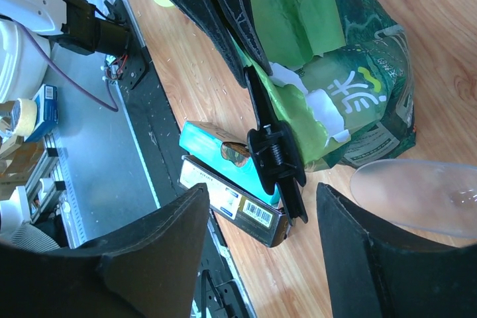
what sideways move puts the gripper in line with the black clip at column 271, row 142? 0.6 cm right.
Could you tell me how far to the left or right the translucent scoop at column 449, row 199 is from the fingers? 17.6 cm right.
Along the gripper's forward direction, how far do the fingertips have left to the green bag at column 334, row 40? About 8.8 cm.
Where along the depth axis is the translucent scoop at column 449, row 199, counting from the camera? About 26.4 cm.
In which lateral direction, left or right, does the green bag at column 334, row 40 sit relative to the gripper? Right.
